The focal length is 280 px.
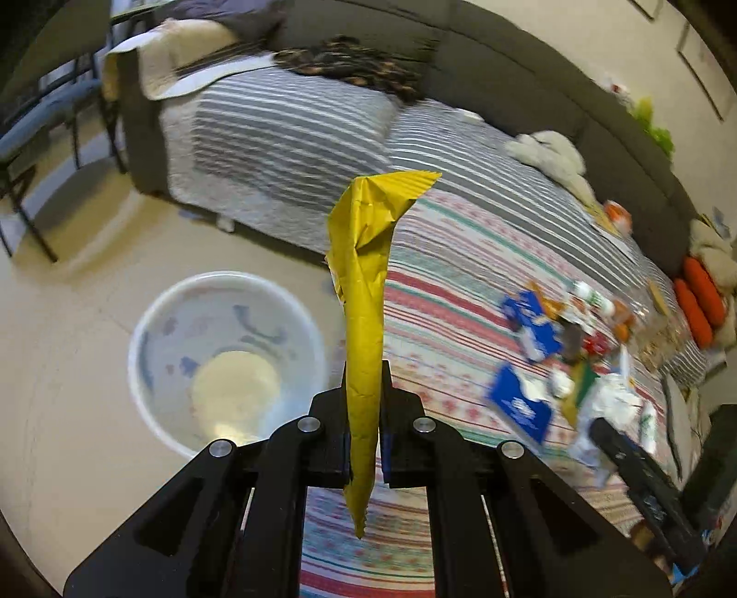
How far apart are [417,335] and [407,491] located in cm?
15.0

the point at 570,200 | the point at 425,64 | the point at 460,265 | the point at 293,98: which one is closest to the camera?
the point at 460,265

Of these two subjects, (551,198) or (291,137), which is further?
(551,198)

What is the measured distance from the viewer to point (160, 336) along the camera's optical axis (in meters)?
0.230

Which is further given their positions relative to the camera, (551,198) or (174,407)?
(551,198)

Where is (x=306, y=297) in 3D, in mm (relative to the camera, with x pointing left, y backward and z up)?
(146, -650, 7)

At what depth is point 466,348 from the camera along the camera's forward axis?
0.289 m

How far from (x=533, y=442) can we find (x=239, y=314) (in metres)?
0.364

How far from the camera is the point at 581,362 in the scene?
30.0 centimetres

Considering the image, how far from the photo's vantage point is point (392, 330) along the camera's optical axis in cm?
27.8

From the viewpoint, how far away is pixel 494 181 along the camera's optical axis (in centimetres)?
45.7

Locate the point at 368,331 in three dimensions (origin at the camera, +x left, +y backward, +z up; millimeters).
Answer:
(0, -76, -8)

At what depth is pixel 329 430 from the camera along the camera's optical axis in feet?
0.254

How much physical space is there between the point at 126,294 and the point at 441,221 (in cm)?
70.6

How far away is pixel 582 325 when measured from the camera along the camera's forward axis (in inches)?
13.07

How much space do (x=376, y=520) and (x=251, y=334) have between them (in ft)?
0.912

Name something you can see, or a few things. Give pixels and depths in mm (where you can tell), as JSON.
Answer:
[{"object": "yellow wrapper", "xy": [364, 285]}, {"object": "white bin", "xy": [157, 405], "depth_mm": 195}, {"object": "chair", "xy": [42, 138]}]

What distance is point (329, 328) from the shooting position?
0.628 metres
